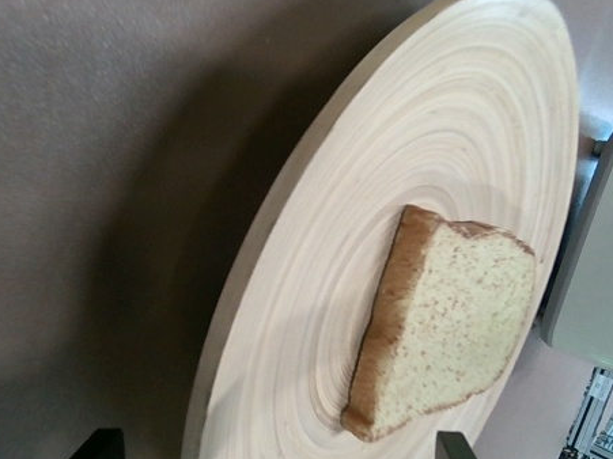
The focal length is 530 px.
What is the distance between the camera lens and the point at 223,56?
0.16 meters

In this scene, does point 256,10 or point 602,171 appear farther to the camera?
point 602,171

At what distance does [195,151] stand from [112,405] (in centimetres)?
8.6

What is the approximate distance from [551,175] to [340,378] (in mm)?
198

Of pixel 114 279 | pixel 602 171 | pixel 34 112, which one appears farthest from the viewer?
pixel 602 171

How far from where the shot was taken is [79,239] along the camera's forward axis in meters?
0.14

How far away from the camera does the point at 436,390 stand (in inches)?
11.11

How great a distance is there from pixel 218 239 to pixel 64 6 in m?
0.08

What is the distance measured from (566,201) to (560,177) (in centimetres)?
3.4

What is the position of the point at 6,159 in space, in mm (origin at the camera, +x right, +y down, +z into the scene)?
(-71, -16, 126)

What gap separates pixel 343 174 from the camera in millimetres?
175

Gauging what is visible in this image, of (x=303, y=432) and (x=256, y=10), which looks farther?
(x=303, y=432)

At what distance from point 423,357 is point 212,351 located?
148 millimetres

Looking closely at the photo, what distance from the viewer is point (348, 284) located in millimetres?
220

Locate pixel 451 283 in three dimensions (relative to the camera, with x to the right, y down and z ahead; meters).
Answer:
(0.071, 0.027, 0.256)

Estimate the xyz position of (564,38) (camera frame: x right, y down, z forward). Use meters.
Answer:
(0.123, -0.091, 0.253)

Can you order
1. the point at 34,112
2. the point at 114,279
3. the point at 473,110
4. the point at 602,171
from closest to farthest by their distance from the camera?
the point at 34,112 → the point at 114,279 → the point at 473,110 → the point at 602,171

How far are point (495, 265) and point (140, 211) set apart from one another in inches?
8.00

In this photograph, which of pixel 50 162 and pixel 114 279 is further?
pixel 114 279

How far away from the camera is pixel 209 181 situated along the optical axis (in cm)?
17.3

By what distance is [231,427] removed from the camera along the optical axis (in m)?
0.16

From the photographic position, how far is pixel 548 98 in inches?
11.12

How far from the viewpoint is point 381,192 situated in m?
0.22
